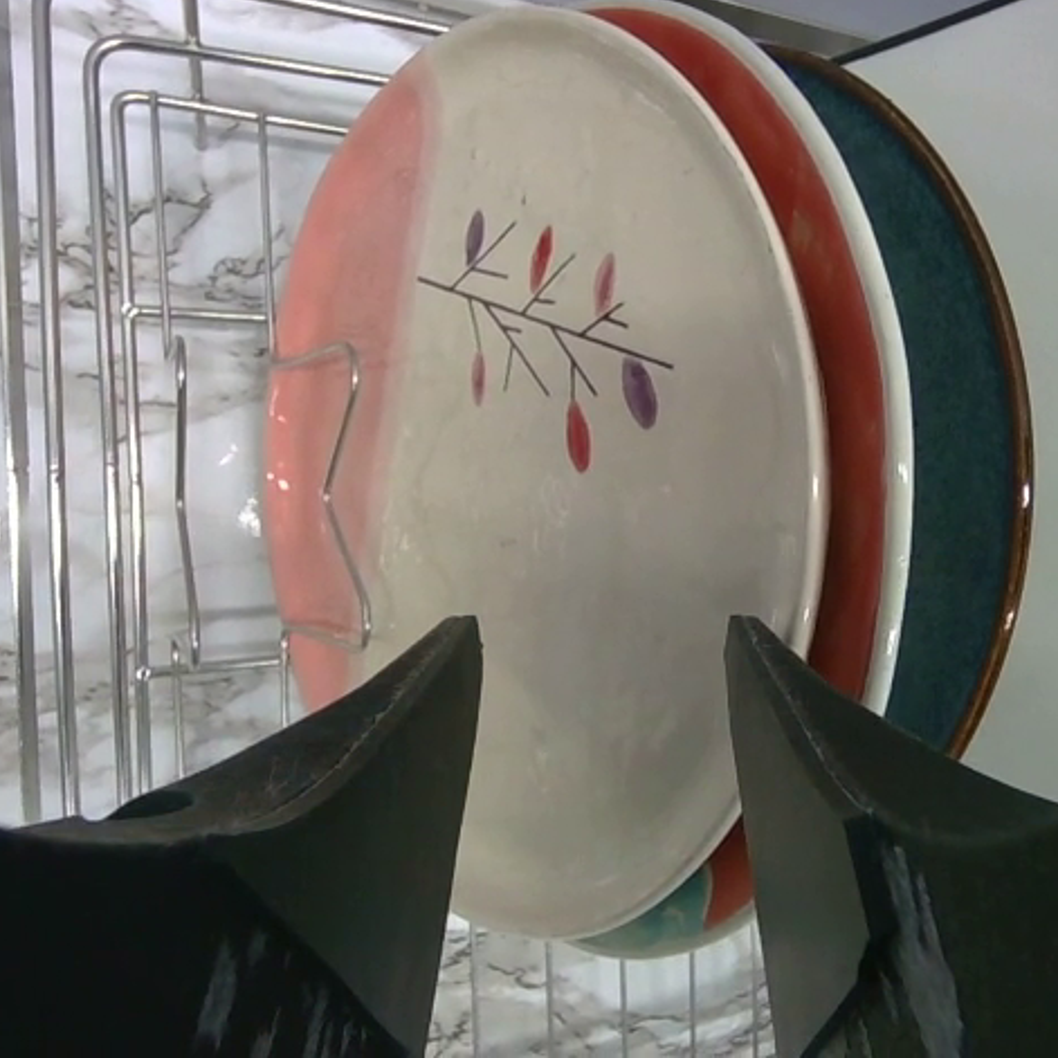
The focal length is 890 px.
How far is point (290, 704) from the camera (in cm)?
30.6
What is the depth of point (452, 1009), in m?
0.34
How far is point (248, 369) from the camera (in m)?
0.30
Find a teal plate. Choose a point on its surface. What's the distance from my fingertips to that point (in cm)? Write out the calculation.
Where the fingertips would meet: at (601, 640), depth ~ 14.9 cm
Teal plate: at (958, 326), depth ~ 15.9 cm
Ahead = object depth - fingertip depth = 15.9 - 14.9 = 1.0 cm
Right of the fingertips ~ 6.4 cm
Down from the fingertips ~ -5.5 cm
Straight-line distance = sqrt(ahead**2 + right**2 + down**2) = sqrt(1.0**2 + 6.4**2 + (-5.5)**2) = 8.5 cm
